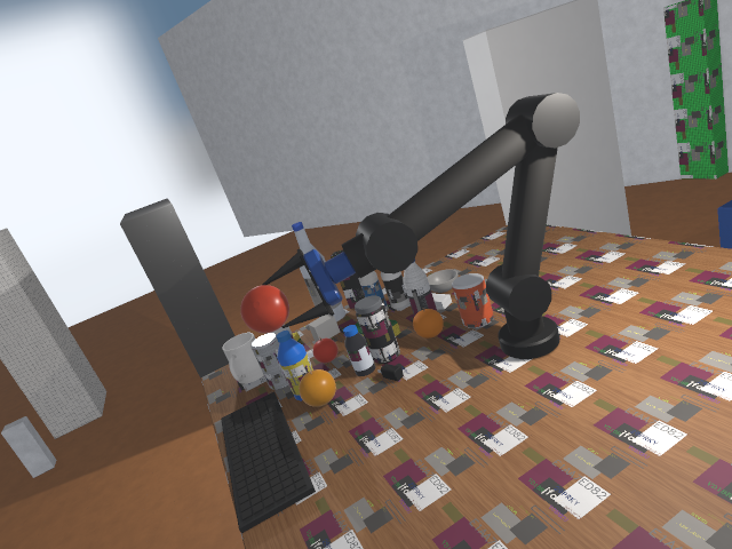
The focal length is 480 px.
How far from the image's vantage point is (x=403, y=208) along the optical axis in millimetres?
825

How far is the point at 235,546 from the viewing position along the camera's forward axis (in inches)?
61.70

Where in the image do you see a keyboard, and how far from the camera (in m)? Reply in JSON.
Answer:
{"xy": [263, 462], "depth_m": 0.890}

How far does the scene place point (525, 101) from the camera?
0.852 metres

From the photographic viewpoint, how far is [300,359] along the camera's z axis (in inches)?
40.94

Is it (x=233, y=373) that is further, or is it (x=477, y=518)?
(x=233, y=373)

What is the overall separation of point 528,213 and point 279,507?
2.159ft

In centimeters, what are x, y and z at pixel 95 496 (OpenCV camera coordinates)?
(-116.1, 95.5, 207.0)

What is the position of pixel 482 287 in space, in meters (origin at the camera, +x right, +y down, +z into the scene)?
(0.259, 0.029, 1.078)

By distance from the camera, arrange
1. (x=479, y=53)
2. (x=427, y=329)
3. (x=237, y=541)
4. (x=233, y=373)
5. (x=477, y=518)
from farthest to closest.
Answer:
(x=479, y=53) > (x=237, y=541) > (x=233, y=373) > (x=427, y=329) > (x=477, y=518)

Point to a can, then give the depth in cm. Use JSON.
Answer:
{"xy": [269, 360], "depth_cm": 111.4}

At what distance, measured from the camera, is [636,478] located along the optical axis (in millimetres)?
632

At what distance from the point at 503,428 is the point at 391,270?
31.8 centimetres

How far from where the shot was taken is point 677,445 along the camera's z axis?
65.7cm

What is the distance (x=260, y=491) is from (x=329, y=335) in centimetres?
53.5

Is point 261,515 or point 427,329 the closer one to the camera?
point 261,515

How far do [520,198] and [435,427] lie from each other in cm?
43.7

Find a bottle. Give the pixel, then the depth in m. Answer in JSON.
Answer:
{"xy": [293, 360], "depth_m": 1.033}

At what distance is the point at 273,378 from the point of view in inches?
44.48

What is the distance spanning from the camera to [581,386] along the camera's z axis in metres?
0.824
